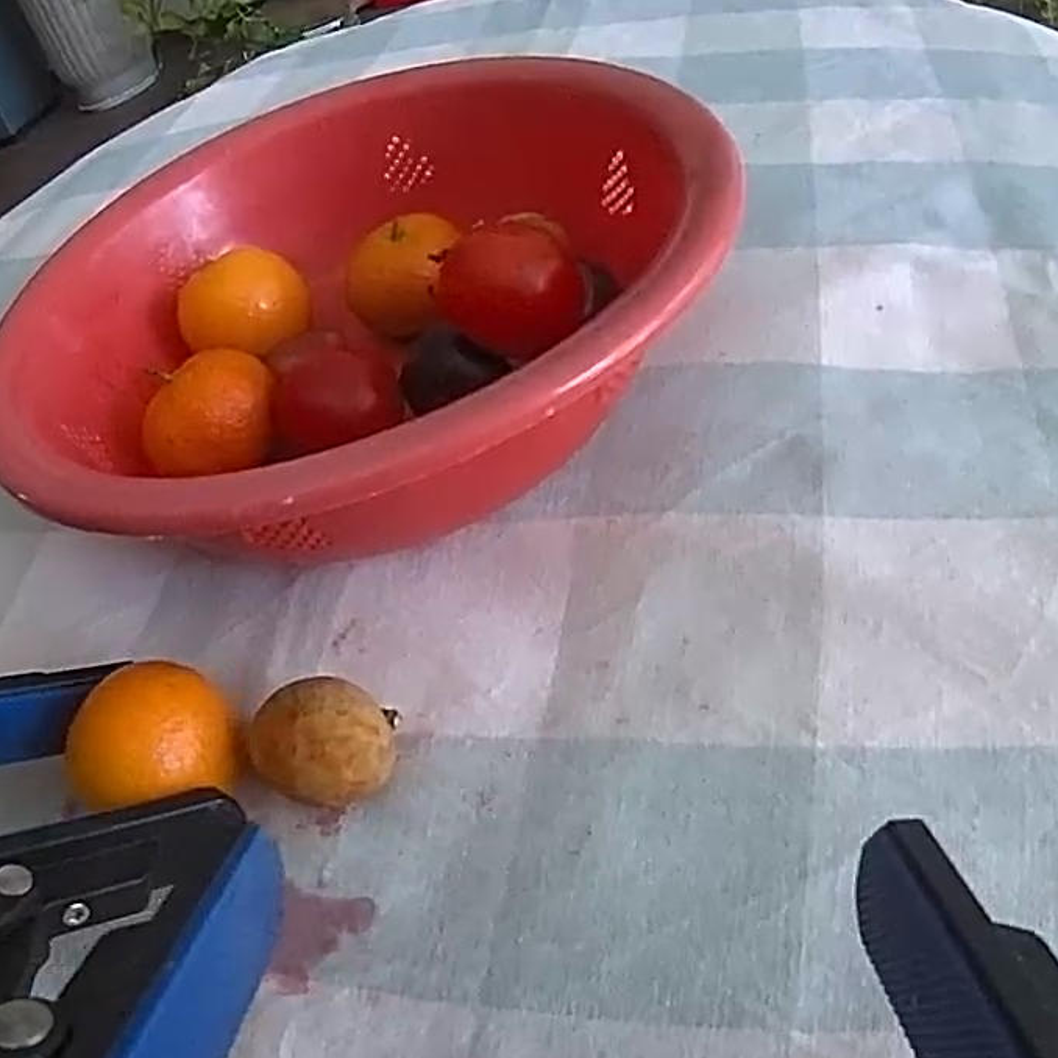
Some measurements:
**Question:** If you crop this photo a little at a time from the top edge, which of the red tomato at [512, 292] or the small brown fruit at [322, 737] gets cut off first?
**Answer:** the red tomato

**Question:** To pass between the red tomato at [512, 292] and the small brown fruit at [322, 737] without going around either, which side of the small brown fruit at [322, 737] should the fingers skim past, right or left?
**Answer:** right

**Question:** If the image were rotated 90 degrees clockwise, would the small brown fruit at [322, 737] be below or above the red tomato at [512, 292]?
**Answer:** above

